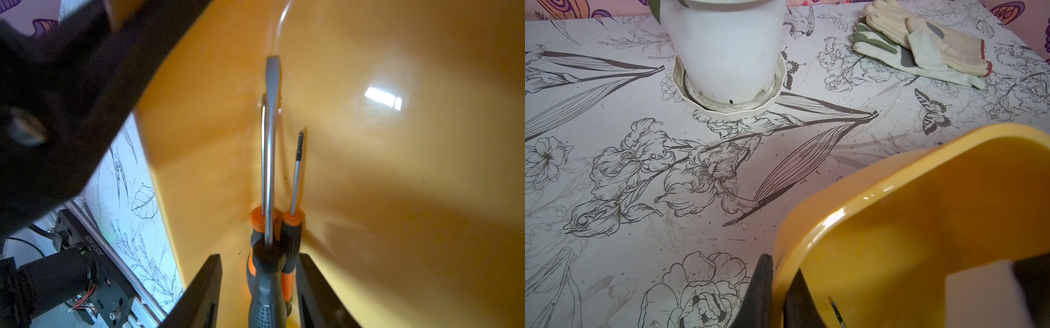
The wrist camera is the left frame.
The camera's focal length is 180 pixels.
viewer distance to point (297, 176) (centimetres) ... 11.2
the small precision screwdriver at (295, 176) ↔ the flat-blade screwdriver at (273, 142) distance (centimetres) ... 2.4
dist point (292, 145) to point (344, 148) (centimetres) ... 3.0
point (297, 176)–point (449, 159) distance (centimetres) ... 6.5
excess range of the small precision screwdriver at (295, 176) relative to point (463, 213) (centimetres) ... 4.0
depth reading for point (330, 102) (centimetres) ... 8.5
